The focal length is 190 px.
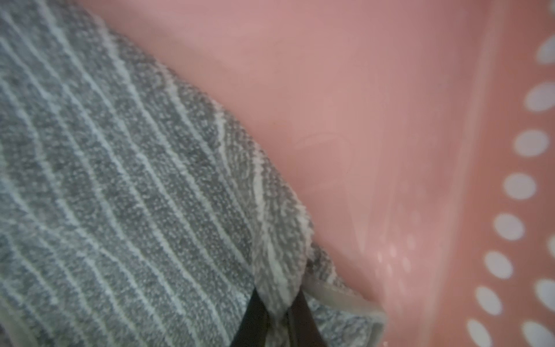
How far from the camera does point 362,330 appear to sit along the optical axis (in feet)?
0.340

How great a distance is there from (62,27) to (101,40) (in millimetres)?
12

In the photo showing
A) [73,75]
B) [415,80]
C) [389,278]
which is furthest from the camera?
[389,278]

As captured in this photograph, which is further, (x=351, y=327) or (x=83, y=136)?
(x=351, y=327)

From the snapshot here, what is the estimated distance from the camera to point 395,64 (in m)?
0.087

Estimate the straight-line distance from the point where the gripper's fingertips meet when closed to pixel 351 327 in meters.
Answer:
0.048

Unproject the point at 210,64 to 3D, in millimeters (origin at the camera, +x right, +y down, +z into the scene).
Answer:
(-26, -41, 80)

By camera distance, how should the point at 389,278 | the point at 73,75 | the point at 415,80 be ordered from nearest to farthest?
the point at 73,75 → the point at 415,80 → the point at 389,278

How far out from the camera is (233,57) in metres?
0.082

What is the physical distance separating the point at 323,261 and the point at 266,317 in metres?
0.042

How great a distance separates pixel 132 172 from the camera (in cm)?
7.7

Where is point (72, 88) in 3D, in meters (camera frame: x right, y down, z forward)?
(-0.071, -0.027, 0.068)

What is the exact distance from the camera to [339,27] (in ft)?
0.272

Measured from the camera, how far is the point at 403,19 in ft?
0.275

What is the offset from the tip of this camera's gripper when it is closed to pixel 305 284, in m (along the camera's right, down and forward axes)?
(0.015, 0.001, 0.001)

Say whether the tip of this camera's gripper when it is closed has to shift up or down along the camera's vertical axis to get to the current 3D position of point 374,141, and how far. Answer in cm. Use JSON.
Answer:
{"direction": "up", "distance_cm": 6.4}

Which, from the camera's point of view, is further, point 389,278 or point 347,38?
point 389,278

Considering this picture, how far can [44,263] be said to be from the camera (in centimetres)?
8.2

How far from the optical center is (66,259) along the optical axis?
8.2 centimetres

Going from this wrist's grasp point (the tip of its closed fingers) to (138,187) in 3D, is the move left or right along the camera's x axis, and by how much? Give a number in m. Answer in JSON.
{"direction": "left", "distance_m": 0.056}

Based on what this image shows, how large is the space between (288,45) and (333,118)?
35mm

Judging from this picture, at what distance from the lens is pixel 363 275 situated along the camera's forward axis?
11.1 centimetres

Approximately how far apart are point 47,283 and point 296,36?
14.6 cm

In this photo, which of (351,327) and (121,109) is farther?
(351,327)

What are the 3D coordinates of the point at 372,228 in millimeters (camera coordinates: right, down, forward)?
(53, 28, 105)

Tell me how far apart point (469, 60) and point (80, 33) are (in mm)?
156

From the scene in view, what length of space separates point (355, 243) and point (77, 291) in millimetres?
134
